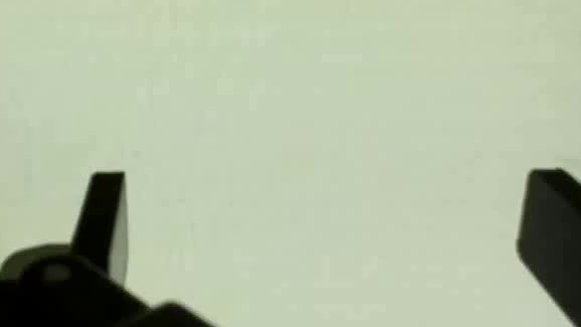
- the white sheet at (234,72) or pixel (156,239) nearer to camera
Return JSON.
- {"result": "white sheet at (234,72)"}
- How far is pixel (533,36) from me, looking through this camera in m? Return JSON.
- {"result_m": 0.543}
- What's the camera depth reading for pixel (109,122) in m? Return JSON.
- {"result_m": 0.589}
- Guess how far pixel (188,117) is from the lens. (Unit: m) Return JSON.
- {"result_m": 0.583}
